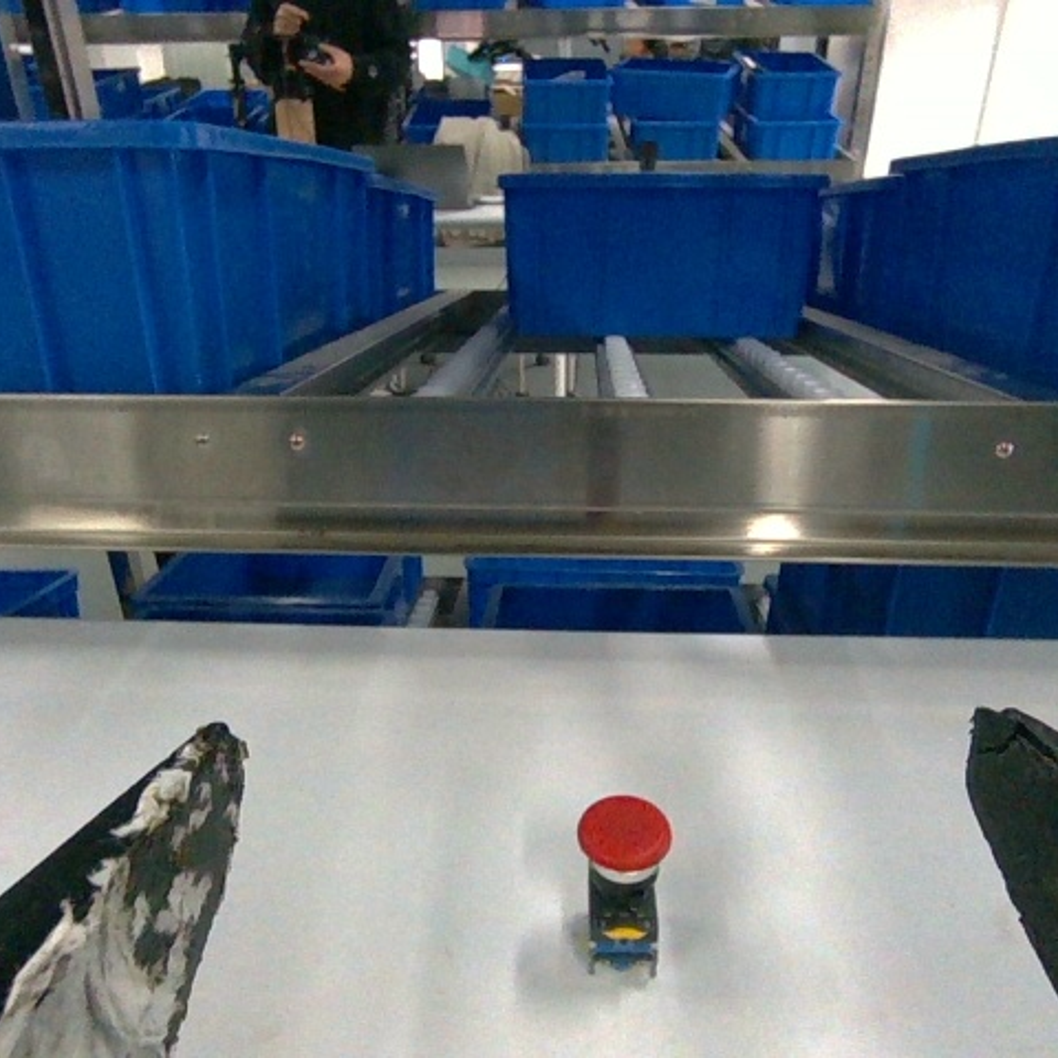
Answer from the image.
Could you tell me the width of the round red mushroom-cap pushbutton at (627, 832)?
0.037 meters
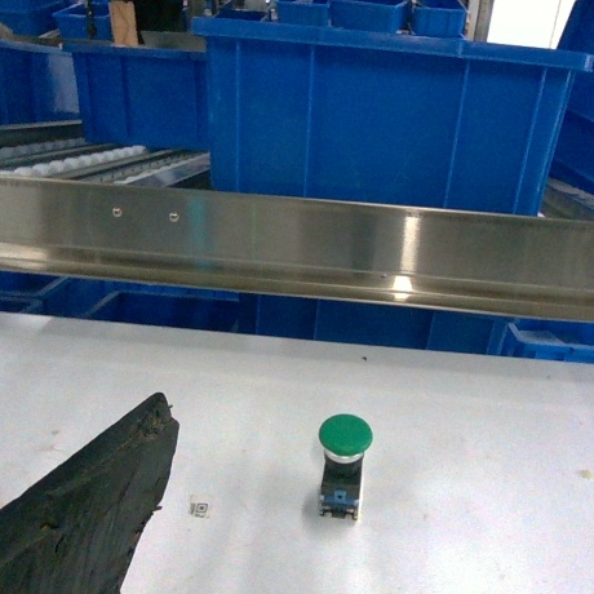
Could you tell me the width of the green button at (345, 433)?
0.037 meters
